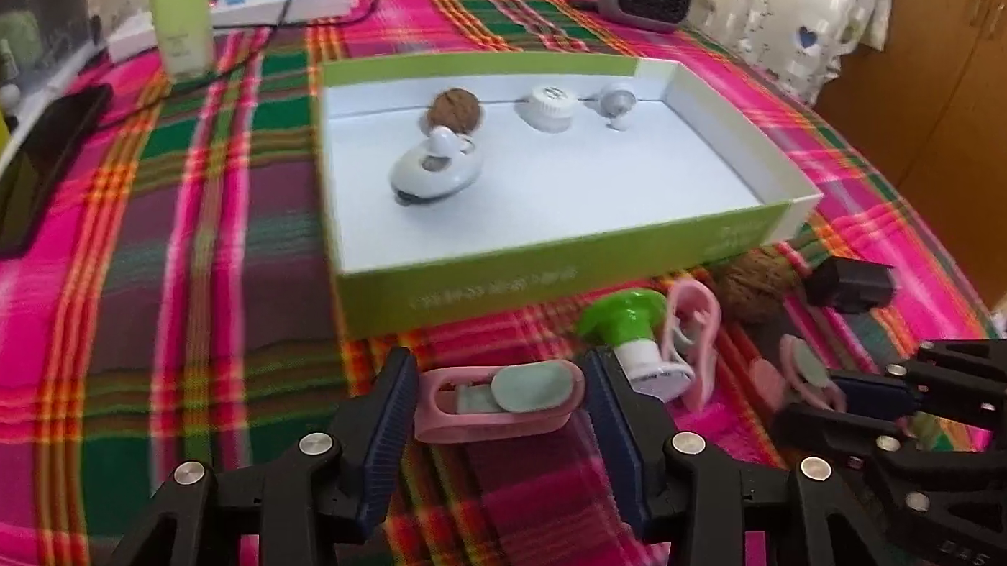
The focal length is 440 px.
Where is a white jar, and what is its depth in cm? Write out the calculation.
Location: (547, 107)
Opposite edges: (527, 97), (572, 120)
Size in the image = √((572 − 527)² + (120 − 97)²) = 51 px
Physical size ≈ 2.8 cm
Distance from the camera = focal length × physical size ÷ size in the image = 440 × 2.8 ÷ 51 = 24.2 cm
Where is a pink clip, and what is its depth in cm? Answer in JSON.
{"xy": [502, 397], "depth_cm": 11.4}
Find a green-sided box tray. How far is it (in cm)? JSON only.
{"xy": [559, 278], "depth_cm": 15.5}
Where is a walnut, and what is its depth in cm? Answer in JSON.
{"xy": [455, 111], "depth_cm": 21.2}
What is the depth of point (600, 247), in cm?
14.8
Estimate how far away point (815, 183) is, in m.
0.272
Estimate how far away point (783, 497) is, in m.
0.061
